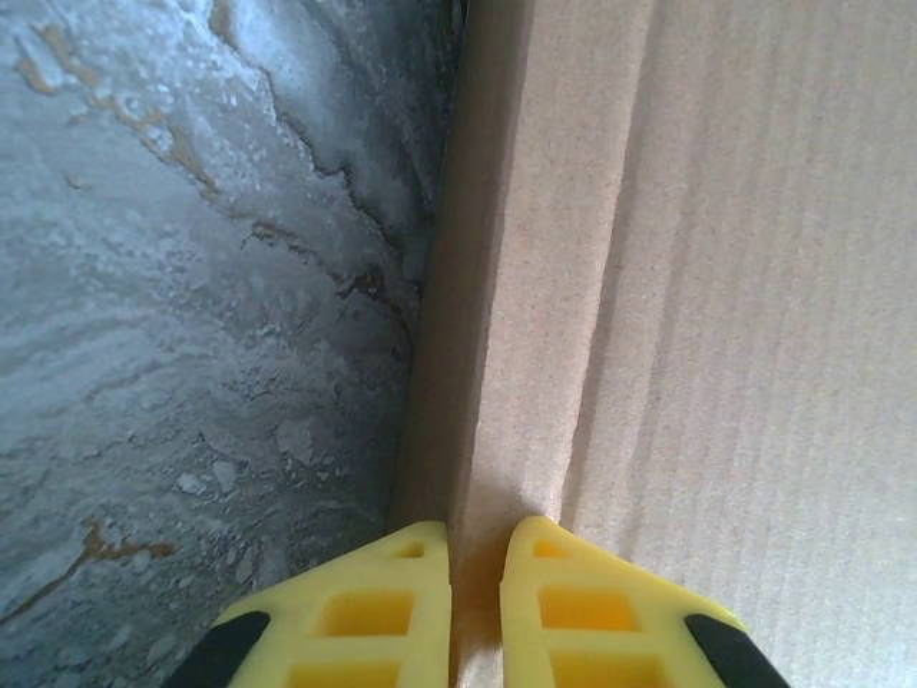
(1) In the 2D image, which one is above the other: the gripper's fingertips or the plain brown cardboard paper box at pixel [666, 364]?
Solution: The plain brown cardboard paper box at pixel [666, 364].
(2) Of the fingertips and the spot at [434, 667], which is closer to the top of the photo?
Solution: The fingertips.
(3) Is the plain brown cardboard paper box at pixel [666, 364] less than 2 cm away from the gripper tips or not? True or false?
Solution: False.
